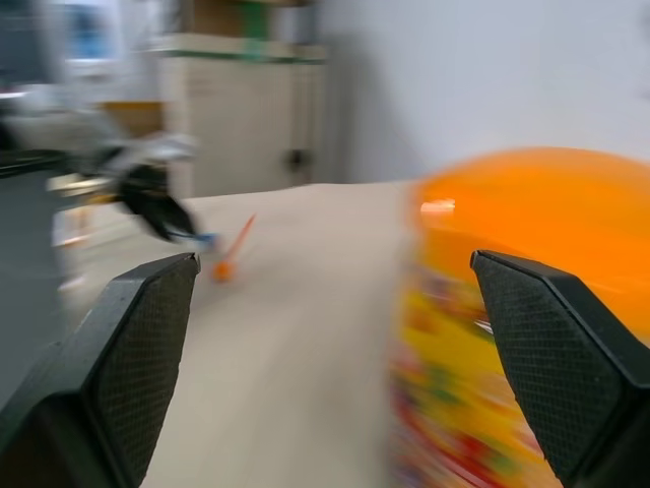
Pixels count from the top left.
> Is it pixel x=34, y=102 or pixel x=567, y=372 that's farther from the camera?
A: pixel x=567, y=372
B: pixel x=34, y=102
B: pixel x=34, y=102
> Give the range difference of pixel x=509, y=377 relative to pixel x=582, y=375.
A: 0.049 m
B: 0.023 m
B: 0.023 m
> what depth is pixel x=150, y=340 at
A: 0.072 m
B: 0.037 m
C: 0.019 m
D: 0.010 m
A: 0.072 m
> From where this photo was taken, how far away is pixel x=507, y=316?
A: 0.163 m
B: 0.087 m
C: 0.024 m
D: 0.046 m
B: 0.087 m
